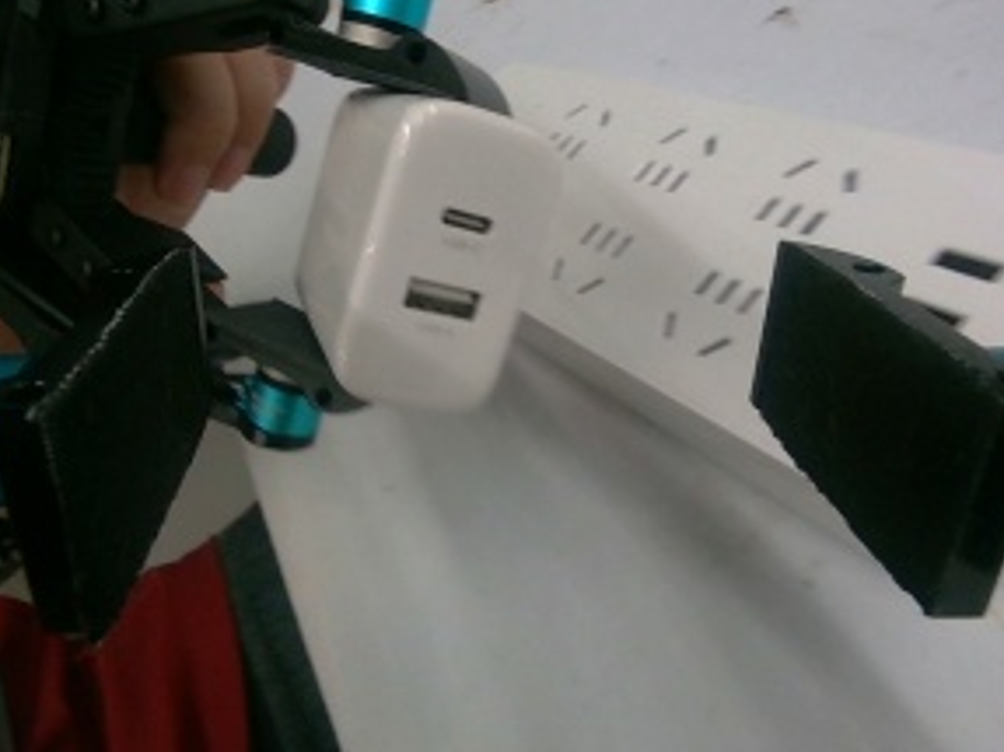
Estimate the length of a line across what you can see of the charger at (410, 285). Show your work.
Real size ≈ 5.0 cm
Endpoints: (378, 399), (462, 103)
Size in pixels = sqrt((462 - 378)^2 + (399 - 103)^2) = 308 px
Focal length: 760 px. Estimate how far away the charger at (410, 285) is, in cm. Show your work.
Depth = focal length * real size / size in pixels = 760 * 5.0 / 308 = 12.3 cm
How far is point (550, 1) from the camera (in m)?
0.369
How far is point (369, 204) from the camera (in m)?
0.117
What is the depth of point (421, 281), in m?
0.119
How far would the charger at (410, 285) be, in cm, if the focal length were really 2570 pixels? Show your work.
Depth = focal length * real size / size in pixels = 2570 * 5.0 / 308 = 41.7 cm
